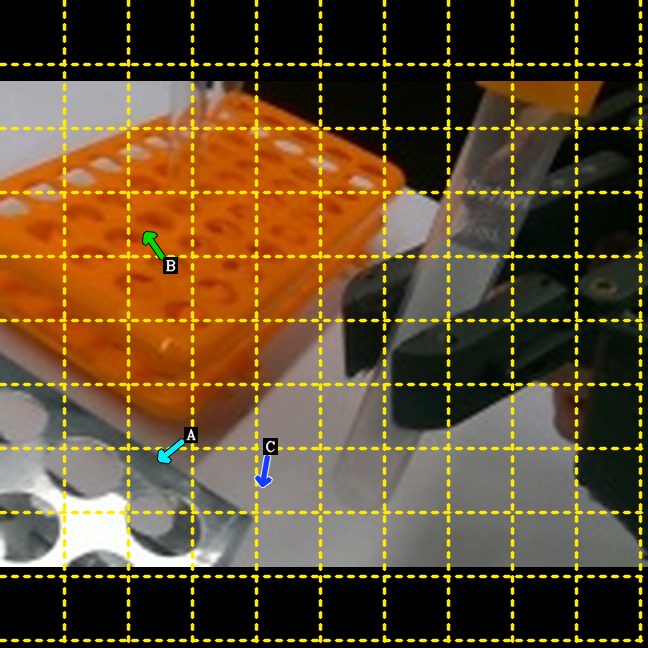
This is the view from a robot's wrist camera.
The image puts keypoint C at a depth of 12 in.
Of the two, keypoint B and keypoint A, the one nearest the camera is keypoint A.
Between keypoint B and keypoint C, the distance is 4 in.
